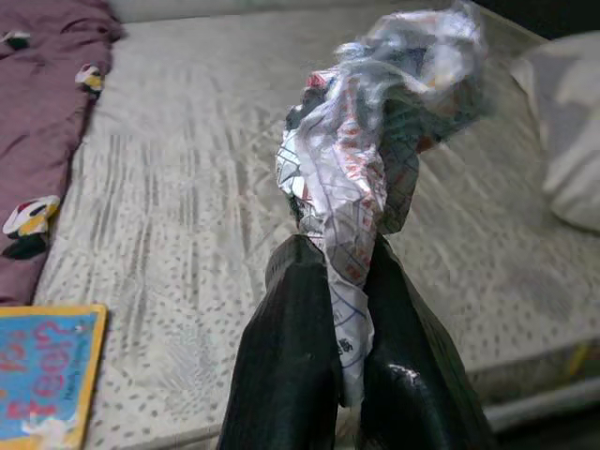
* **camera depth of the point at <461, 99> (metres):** 0.077
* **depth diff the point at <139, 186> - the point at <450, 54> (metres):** 0.589
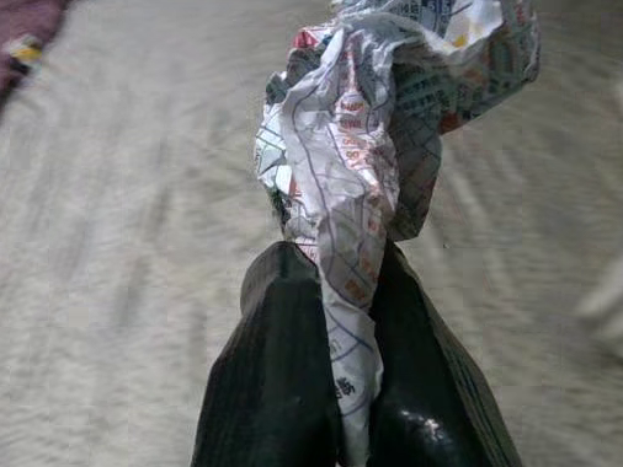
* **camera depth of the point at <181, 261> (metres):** 0.566
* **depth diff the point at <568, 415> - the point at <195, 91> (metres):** -0.374
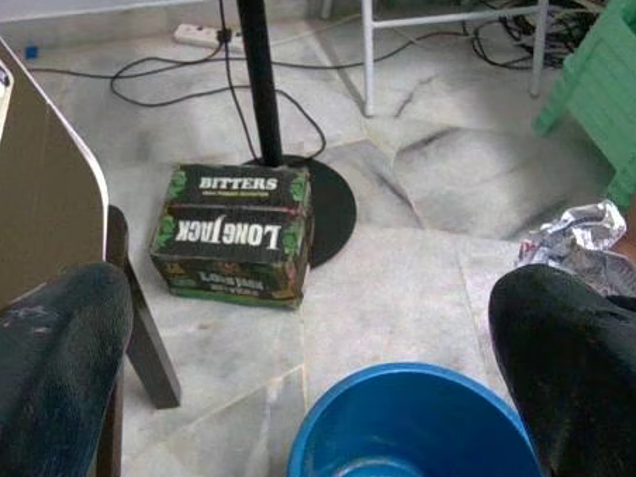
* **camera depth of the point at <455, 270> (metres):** 1.025
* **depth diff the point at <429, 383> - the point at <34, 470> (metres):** 0.610
